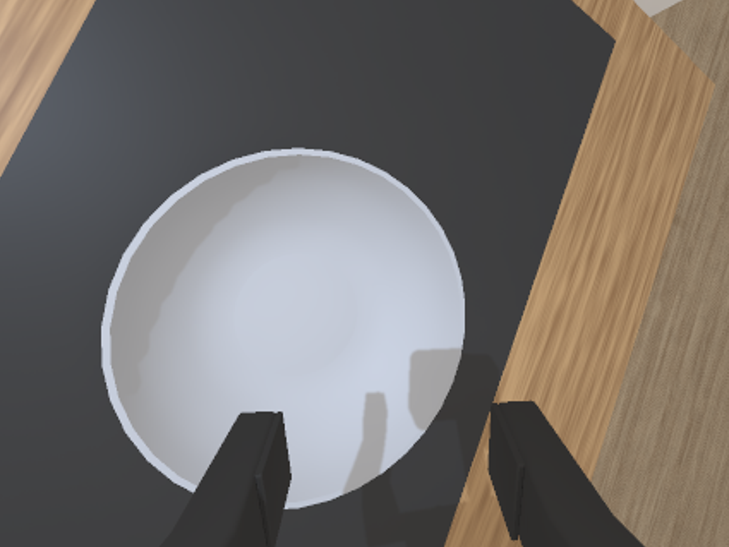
Tell me which of point <693, 223> and the bowl seen at <285, 319> sits nearer to the lens.
Answer: The bowl seen at <285, 319>
Along the optical axis, what's the offset from point <196, 366> to point <570, 367> (mm)?
Answer: About 108 millimeters
What's nearer the camera in this picture, point <450, 12> or point <656, 345>?
Answer: Point <450, 12>
How far does point <455, 491> lie from the point of view of this shot (mm)?
Answer: About 282 millimeters
how far away is point <385, 342> from the camera in this shot
I need it in mm.
Answer: About 244 millimeters
